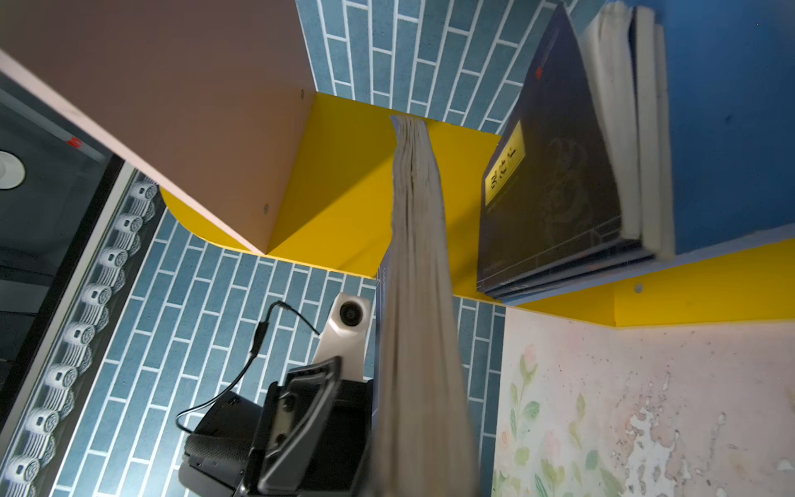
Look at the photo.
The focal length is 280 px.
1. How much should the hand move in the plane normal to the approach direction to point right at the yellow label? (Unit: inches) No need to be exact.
Move the gripper 4 inches to the right and 2 inches up.
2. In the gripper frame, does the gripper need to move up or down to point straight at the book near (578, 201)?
In the end effector's frame, the vertical direction toward the book near (578, 201) is up.
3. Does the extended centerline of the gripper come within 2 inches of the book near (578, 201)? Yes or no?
no
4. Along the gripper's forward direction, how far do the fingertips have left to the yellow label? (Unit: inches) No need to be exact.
8 inches from the fingertips.
